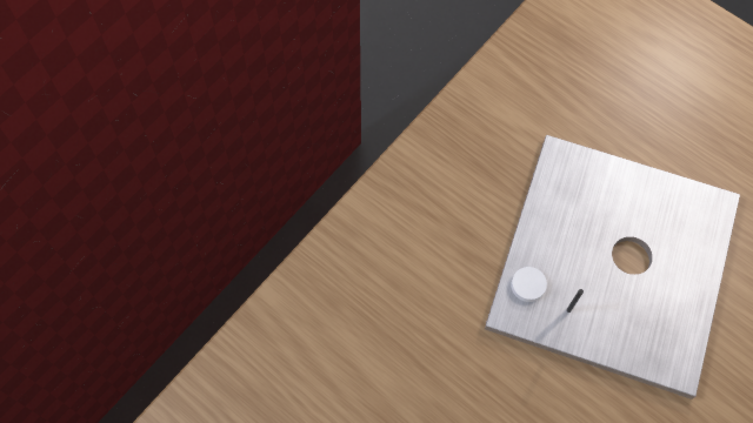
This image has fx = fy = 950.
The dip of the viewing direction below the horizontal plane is 67 degrees.
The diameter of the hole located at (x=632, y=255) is 3.3 centimeters.
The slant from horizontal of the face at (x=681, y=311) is 0 degrees.
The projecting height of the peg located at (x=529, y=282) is 0.7 centimeters.
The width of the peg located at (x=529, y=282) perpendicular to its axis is 2.7 centimeters.
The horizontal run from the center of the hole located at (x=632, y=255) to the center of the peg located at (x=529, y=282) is 8.9 centimeters.
